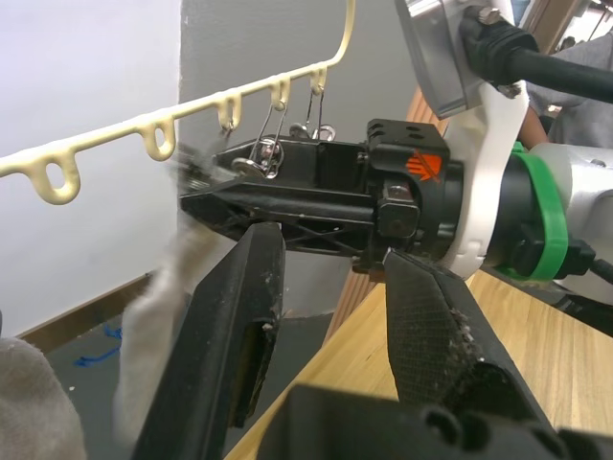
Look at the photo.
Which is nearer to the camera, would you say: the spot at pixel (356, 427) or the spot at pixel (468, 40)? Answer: The spot at pixel (356, 427) is in front.
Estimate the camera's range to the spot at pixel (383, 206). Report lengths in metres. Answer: Roughly 0.120 meters.
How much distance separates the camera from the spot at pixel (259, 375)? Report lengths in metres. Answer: Close to 0.068 meters.
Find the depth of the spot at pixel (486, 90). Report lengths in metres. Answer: Maybe 0.113 meters.
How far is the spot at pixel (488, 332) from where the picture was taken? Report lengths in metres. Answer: 0.067 meters, roughly.
